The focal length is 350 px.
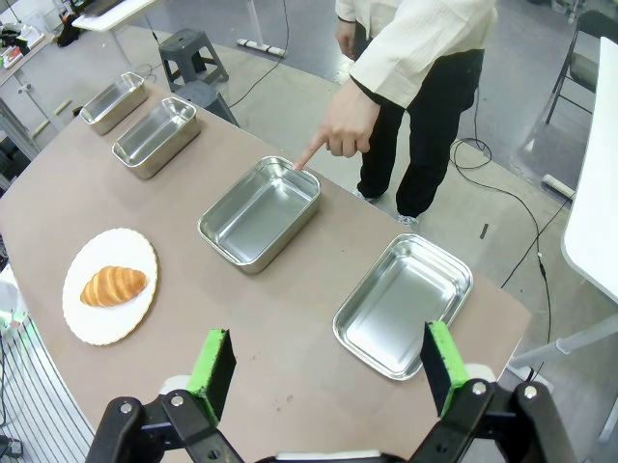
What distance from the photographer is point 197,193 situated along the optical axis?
627 mm

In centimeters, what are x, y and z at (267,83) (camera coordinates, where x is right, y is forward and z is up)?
(-28.0, 218.2, 105.2)

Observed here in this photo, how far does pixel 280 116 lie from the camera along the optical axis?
2.010 m

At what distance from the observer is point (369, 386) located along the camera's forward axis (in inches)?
17.19

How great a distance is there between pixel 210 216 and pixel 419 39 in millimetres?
423

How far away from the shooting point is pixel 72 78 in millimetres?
2681

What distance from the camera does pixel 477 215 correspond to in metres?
1.520

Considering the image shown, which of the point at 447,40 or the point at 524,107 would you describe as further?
the point at 524,107

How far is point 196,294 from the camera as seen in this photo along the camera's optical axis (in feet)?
1.739

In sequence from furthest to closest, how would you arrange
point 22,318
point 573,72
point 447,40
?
1. point 573,72
2. point 22,318
3. point 447,40

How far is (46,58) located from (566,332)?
584.3cm

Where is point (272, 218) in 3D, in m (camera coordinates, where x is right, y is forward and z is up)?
(-0.061, 0.577, 0.034)

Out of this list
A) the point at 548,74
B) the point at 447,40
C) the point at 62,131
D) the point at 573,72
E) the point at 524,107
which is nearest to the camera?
the point at 447,40

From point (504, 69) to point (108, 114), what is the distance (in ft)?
8.038

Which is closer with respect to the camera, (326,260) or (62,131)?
(326,260)

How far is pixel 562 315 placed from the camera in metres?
1.228

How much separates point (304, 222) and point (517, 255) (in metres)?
1.284

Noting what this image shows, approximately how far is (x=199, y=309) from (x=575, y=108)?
2583mm

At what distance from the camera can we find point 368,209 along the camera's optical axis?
0.563 m

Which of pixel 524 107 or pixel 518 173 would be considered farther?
pixel 524 107

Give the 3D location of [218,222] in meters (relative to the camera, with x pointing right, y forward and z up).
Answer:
(-0.150, 0.564, 0.028)

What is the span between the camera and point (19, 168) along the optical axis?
182.7 centimetres

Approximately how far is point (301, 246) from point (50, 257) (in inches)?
21.79
